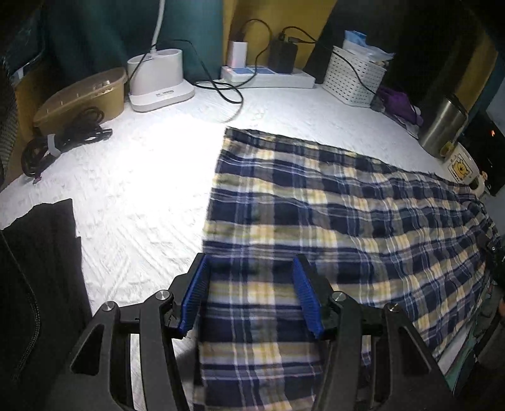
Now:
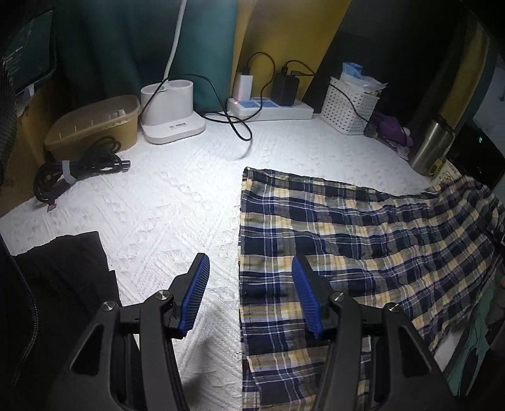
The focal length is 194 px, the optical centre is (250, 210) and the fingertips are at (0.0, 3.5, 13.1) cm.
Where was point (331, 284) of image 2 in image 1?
[317, 264]
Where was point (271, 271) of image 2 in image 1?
[241, 242]
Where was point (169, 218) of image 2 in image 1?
[140, 183]
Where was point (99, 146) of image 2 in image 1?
[83, 117]
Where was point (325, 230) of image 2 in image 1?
[315, 198]
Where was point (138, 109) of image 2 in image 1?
[123, 78]
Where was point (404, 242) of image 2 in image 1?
[412, 223]
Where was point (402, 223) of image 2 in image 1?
[411, 200]
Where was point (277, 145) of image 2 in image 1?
[270, 110]
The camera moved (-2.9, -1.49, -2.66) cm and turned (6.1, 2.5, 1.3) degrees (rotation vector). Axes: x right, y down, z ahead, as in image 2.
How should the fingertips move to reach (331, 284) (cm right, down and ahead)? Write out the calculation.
In image 1: (317, 264)
Lens distortion: too large to triangulate
Depth by eye ≈ 15.0 cm
Right of the camera ≈ 7.1 cm
Down from the camera ≈ 6.4 cm
From the fingertips = (right, down, depth) - fingertips = (7.1, 6.4, 15.0) - (0.0, 3.5, 13.1) = (7.1, 2.9, 1.9) cm
Between the fingers? no
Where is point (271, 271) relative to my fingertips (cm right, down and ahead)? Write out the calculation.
In image 1: (241, 242)
Lens distortion: small
With the camera's turn undone = (241, 242) rotated by (-6.1, -2.5, -1.3) degrees = (233, 264)
Disparity in x = 233 - 271 = -38 px
Pixels from centre = 233 - 250 = -17 px
Depth = (focal length × move right - pixels from centre × move ahead) / disparity = (194 × (-2.9) - (-17) × (-2.66)) / (-38) = (-562.6 - 45.22) / (-38) = -607.82 / (-38) = 16.0 cm
Right of the camera ≈ 1.8 cm
Down from the camera ≈ 5.2 cm
From the fingertips = (right, down, depth) - fingertips = (1.8, 5.2, 16.0) - (0.0, 3.5, 13.1) = (1.8, 1.7, 2.9) cm
Between the fingers? no
